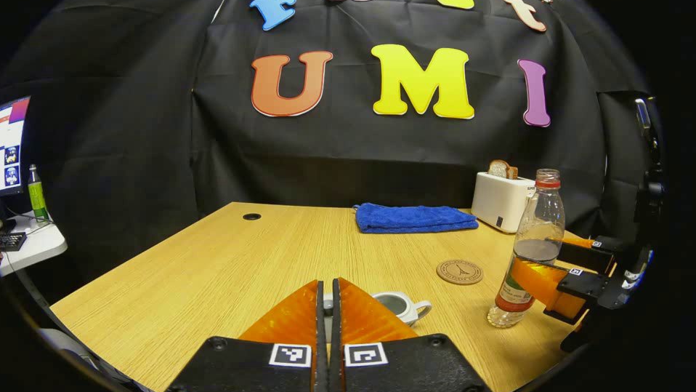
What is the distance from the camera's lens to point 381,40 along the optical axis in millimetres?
640

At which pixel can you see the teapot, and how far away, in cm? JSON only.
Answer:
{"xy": [401, 305], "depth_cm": 22.3}

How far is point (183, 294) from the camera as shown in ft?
0.818

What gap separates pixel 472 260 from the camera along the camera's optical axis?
411mm

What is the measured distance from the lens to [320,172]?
2.445 feet

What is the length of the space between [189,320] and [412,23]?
3.558ft

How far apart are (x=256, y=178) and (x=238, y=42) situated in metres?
0.673

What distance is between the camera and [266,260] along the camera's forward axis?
15.72 inches

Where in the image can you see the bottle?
(530,250)

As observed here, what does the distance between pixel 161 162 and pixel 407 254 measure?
2.834ft

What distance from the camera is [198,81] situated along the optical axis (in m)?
0.691

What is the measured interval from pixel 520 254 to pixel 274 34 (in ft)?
3.465

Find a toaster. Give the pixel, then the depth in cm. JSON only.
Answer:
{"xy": [502, 201], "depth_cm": 51.7}

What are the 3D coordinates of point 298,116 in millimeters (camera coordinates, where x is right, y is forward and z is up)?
(-161, 721, 303)

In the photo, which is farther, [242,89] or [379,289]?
[242,89]

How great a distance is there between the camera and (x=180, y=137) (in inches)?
27.28

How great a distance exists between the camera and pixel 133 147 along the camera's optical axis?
0.522 meters

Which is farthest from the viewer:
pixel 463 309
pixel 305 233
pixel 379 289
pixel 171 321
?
pixel 305 233

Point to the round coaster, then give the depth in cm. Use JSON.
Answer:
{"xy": [460, 273], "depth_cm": 36.2}

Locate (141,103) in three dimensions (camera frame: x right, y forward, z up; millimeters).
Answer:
(-722, 507, 365)

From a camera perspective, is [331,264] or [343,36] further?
[343,36]

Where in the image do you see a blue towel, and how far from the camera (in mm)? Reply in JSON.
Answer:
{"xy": [416, 217], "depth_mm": 600}
